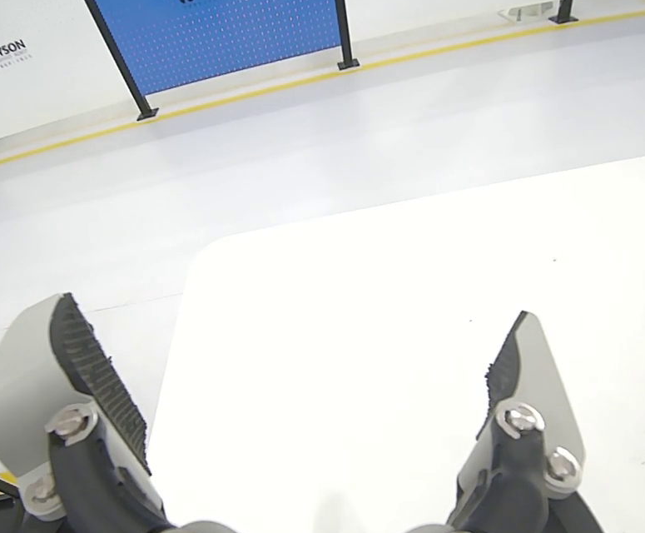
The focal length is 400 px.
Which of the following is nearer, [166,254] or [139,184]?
[166,254]

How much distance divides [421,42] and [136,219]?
8.248 feet

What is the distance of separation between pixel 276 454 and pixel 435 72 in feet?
9.57

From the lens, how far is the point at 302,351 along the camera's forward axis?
35.0 centimetres

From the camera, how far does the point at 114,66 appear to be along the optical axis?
2851 millimetres

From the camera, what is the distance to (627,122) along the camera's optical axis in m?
1.89

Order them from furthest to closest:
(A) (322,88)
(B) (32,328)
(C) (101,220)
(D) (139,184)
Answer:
(A) (322,88)
(D) (139,184)
(C) (101,220)
(B) (32,328)

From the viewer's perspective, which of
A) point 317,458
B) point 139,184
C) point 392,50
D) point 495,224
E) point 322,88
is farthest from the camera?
point 392,50

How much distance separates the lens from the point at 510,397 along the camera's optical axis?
0.303 ft

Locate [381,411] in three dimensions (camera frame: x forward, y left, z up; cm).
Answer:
(29.8, -4.5, -11.1)

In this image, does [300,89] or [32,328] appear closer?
[32,328]

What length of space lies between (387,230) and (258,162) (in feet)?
6.37

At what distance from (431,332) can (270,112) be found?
2685mm

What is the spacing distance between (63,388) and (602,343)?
0.36 m

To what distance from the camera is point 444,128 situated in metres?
2.16

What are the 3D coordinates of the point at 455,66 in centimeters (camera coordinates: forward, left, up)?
(274.8, -88.9, 133.6)

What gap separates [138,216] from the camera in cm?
210.4

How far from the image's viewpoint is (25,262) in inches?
77.98

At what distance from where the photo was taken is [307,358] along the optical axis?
0.34 meters

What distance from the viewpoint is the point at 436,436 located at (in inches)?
10.95

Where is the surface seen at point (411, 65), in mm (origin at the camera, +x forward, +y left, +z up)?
(2902, -627, 1413)

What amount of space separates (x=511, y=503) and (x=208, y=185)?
228.0 cm

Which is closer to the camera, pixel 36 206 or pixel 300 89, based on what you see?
pixel 36 206
